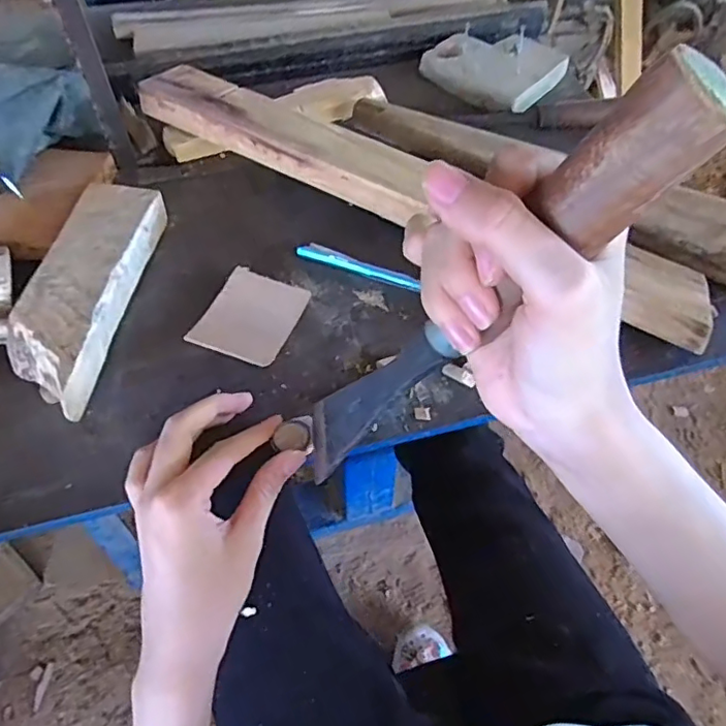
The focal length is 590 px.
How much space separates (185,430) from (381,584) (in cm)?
80.2

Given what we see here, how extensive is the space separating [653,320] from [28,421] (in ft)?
1.35

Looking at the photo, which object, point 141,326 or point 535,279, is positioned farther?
point 141,326

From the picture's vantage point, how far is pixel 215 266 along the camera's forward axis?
454 mm

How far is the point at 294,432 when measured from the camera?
0.36 metres

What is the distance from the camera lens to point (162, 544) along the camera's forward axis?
295 millimetres

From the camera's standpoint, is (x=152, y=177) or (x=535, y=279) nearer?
(x=535, y=279)

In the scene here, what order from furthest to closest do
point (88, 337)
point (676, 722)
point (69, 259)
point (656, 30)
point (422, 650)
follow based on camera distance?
1. point (656, 30)
2. point (422, 650)
3. point (676, 722)
4. point (69, 259)
5. point (88, 337)

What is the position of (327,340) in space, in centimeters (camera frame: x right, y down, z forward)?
(-2.4, -1.5, 41.2)

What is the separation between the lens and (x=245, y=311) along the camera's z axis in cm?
41.7

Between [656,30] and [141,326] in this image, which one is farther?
[656,30]

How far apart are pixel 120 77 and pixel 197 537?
0.44 meters

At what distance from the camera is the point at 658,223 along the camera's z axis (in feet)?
1.45

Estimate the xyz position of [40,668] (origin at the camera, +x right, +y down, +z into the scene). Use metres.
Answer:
(-0.522, 0.495, 0.944)

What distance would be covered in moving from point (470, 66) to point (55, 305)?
17.37 inches

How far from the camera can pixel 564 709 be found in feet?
1.64

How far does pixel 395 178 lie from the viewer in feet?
1.50

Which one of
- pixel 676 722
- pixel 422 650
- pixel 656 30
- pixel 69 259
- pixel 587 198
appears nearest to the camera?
pixel 587 198

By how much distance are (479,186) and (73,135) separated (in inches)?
17.62

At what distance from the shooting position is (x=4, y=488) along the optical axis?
13.49 inches

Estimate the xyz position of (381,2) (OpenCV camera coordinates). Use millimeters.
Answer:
(22, -420, 708)

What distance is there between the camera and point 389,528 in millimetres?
1086

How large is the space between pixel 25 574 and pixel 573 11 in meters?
1.63
